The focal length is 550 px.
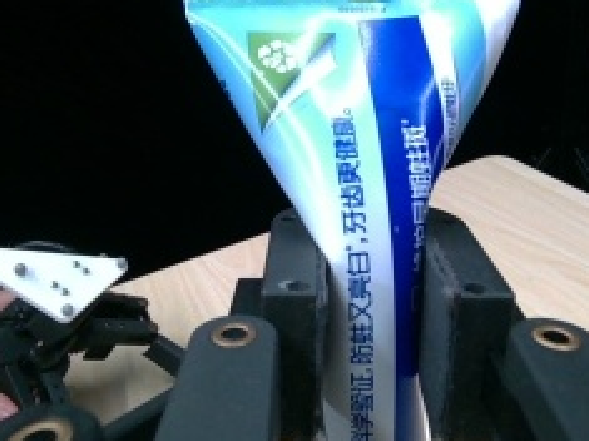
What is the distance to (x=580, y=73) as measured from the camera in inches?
51.37

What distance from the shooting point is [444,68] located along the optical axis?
3.33 inches

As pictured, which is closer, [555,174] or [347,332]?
[347,332]

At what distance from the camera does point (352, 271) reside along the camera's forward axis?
8.5 cm

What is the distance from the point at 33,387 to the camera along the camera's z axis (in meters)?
0.347

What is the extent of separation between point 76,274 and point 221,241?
79.8 cm

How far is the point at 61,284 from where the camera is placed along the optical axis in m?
0.325

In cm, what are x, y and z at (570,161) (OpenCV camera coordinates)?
(72.9, -15.6, 141.2)

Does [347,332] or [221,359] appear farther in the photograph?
[347,332]

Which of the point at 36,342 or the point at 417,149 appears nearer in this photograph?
the point at 417,149

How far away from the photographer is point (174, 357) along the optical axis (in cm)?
40.4

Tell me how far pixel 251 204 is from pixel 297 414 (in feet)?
3.433

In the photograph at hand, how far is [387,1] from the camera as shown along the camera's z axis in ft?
0.278

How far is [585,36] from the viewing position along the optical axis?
1.261 meters

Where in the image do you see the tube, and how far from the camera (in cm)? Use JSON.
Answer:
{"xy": [369, 134], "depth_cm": 8.3}

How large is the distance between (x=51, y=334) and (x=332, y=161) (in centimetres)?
32.1

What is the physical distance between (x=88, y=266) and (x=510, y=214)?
1.296 ft

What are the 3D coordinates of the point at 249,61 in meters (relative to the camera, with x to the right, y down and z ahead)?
(-0.007, -0.025, 0.085)
